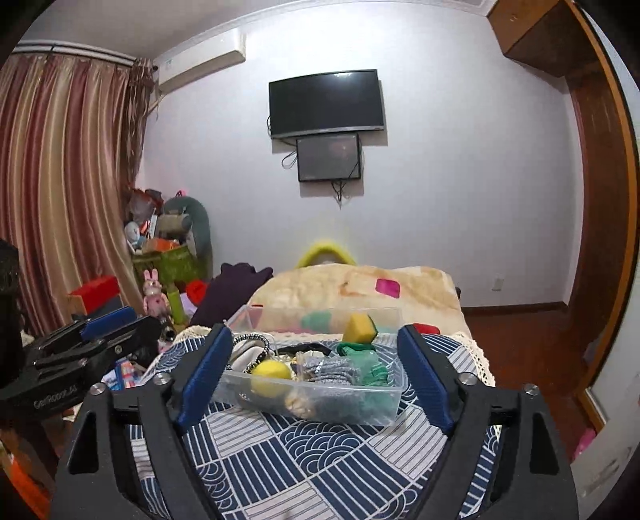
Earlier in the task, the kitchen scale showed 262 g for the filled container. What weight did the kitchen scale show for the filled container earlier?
The kitchen scale showed 262 g.
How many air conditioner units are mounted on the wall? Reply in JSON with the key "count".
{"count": 1}
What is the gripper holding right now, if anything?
The gripper isn't holding anything; its jaws are open.
How much distance separates the camera from the TV seen at (326, 104)?
Approximately 1.30 metres
Looking at this photo, is the pink rabbit seen at (154, 298) or the green box seen at (168, 264) farther from where the picture was taken?
The green box
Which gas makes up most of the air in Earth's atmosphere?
Nitrogen makes up most of the air in Earth's atmosphere.
How distant is the yellow ball seen at (273, 372) from the pink rabbit seen at (154, 298)?
Approximately 1.02 metres
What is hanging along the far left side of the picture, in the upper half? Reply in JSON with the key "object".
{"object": "striped curtain"}
